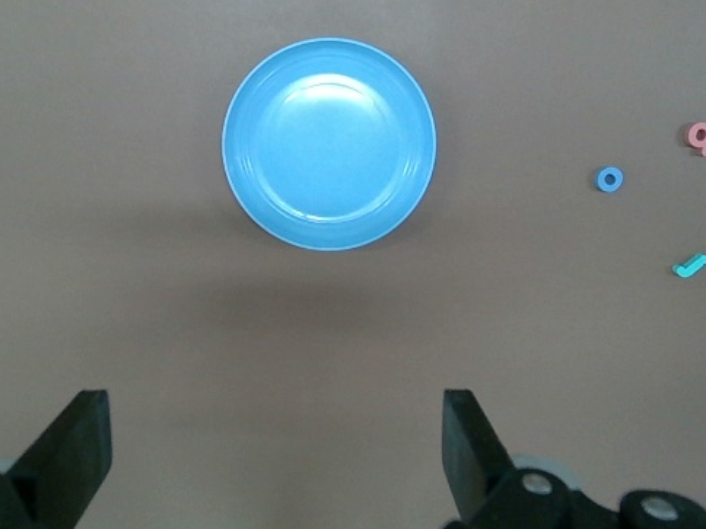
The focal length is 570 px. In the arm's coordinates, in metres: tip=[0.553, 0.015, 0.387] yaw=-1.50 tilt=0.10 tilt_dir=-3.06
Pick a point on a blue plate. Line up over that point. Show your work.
Blue plate: at (330, 127)
Spot straight below the gripper: (302, 178)
Error right in the picture ≈ 0.027 m
Error up in the picture ≈ 0.048 m
Picture right, in the arm's axes = (cos(yaw), sin(yaw)) = (cos(-1.50), sin(-1.50)) = (0.071, -0.997)
Picture up, in the arm's axes = (-sin(yaw), cos(yaw)) = (0.997, 0.071)
Move = error right × picture right + error up × picture up = 0.027 × (0.071, -0.997) + 0.048 × (0.997, 0.071) = (0.050, -0.024) m
New position = tip + move = (0.553, 0.015) + (0.050, -0.024) = (0.603, -0.009) m
Length of the move = √(0.050² + (-0.024)²) = 0.055 m
Lined up to begin with (within 0.02 m)? 0.055 ≥ 0.02, so no
